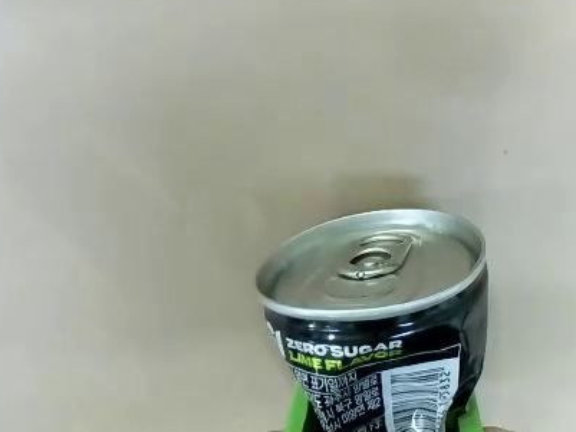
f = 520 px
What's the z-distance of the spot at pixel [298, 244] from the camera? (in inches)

About 5 inches

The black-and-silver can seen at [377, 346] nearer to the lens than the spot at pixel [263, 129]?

Yes

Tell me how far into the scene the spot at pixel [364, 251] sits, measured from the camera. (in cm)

About 12 centimetres

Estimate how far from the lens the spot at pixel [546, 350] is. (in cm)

About 15 centimetres

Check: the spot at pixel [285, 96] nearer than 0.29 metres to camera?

Yes

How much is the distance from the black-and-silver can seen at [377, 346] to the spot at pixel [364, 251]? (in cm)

About 3 centimetres

